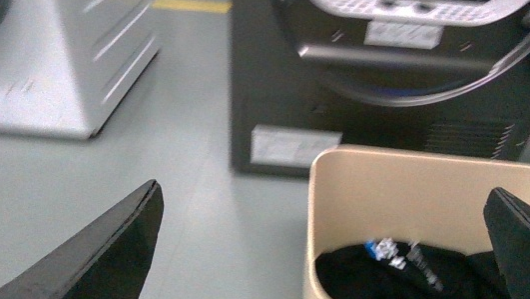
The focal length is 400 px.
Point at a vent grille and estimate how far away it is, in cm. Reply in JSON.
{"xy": [473, 139], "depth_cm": 78.3}
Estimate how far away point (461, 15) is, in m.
0.71
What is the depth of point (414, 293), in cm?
58.9
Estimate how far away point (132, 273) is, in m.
0.08
